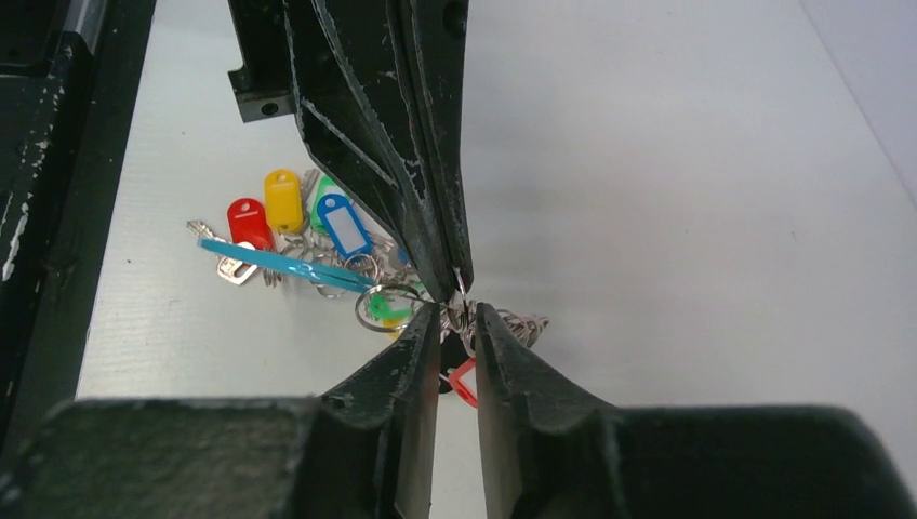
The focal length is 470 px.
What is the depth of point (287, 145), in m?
0.324
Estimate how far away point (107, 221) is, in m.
0.281
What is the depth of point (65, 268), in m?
0.271
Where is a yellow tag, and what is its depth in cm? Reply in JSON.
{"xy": [281, 183], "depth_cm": 30.7}
